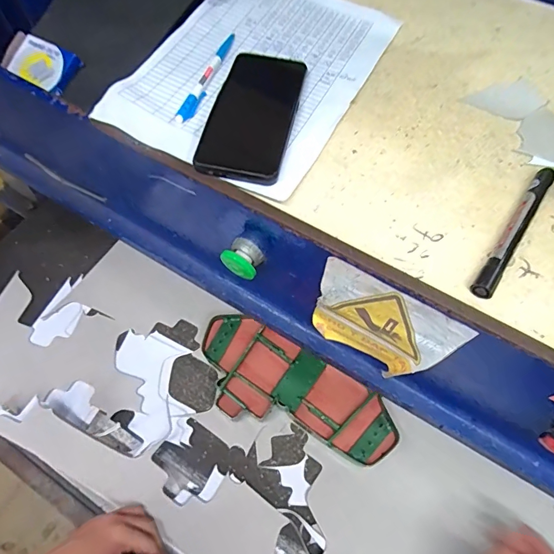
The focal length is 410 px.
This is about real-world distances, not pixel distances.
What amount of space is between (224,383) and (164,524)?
7.46 inches

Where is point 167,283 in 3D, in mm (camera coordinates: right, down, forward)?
(-175, 10, 660)

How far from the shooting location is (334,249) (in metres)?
0.332

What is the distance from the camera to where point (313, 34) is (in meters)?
0.463

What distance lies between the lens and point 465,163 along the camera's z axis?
0.382 meters

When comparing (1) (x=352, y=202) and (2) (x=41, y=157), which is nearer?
(1) (x=352, y=202)

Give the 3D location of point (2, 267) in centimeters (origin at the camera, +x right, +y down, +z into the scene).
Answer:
(-46.1, -1.6, 69.2)

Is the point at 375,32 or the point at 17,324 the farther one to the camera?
the point at 17,324

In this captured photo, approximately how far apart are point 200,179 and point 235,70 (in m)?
0.138

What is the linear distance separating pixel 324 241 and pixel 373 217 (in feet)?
0.178

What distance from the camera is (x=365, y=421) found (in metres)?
0.551

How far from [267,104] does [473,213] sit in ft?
0.706

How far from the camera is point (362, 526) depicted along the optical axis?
52.3 centimetres

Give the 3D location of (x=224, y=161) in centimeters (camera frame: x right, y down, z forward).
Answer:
(-4.6, -10.1, 36.0)

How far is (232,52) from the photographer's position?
448 millimetres

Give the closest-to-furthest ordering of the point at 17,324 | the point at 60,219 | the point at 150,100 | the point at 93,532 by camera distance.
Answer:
the point at 150,100, the point at 93,532, the point at 17,324, the point at 60,219

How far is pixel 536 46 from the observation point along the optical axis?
0.453 m

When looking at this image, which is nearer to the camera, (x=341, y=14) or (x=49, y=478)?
(x=341, y=14)

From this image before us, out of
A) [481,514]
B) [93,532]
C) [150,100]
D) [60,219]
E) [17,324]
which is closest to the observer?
[150,100]

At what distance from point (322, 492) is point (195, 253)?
354mm

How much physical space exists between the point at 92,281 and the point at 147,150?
36.5cm

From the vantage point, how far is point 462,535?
1.685ft

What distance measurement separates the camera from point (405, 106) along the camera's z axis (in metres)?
0.416
